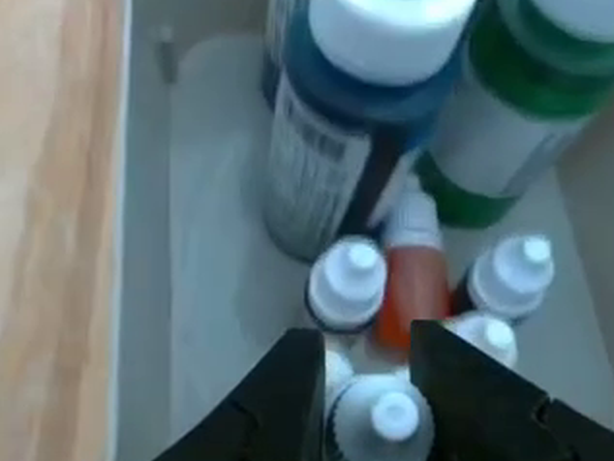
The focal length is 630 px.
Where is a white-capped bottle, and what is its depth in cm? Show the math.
Location: (506, 281)
Edges: (472, 269), (548, 284)
Span in pixels = √((548 - 472)² + (284 - 269)²) = 77 px
True span ≈ 1.7 cm
Distance from the camera = focal length × true span / span in pixels = 630 × 1.7 / 77 = 13.9 cm
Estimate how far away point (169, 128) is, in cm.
19.1
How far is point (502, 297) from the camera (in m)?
0.148
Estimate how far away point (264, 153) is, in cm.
19.6
